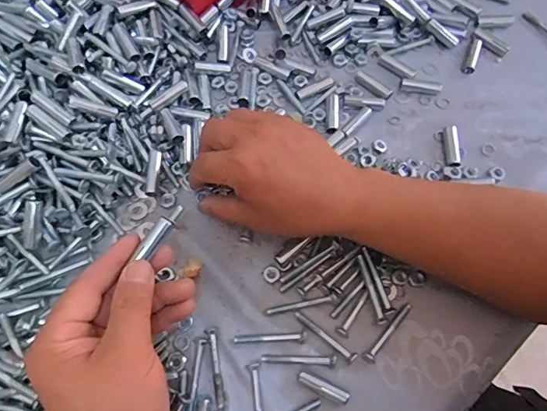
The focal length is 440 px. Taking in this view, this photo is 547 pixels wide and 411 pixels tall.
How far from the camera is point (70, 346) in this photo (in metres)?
0.25

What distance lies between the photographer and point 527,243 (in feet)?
0.98

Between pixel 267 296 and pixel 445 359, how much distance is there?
0.15 m

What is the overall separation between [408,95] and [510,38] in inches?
5.38

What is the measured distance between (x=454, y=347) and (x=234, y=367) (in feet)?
0.56

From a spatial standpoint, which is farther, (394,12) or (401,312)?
(394,12)

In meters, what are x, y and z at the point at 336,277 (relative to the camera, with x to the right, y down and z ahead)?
(0.051, 0.058, 0.357)

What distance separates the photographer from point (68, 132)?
373 mm

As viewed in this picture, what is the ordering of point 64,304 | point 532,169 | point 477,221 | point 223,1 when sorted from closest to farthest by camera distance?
1. point 64,304
2. point 477,221
3. point 532,169
4. point 223,1

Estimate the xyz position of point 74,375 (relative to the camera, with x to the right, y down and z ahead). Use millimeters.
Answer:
(-105, 90, 236)

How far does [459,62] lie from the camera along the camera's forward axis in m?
0.46

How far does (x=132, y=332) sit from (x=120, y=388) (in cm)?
3.0

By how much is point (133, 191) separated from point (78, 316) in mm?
149

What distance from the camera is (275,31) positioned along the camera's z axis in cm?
46.0

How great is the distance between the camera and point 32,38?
434 mm

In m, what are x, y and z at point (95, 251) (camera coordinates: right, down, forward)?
(-0.149, 0.038, 0.372)

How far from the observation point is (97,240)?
37.4 cm

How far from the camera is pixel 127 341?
0.25 meters

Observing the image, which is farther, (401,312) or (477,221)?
(401,312)

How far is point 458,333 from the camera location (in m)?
0.35

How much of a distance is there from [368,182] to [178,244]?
0.16 metres

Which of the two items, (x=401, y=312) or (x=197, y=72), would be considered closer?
(x=401, y=312)

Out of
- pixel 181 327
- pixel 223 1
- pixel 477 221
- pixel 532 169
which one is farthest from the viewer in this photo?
pixel 223 1
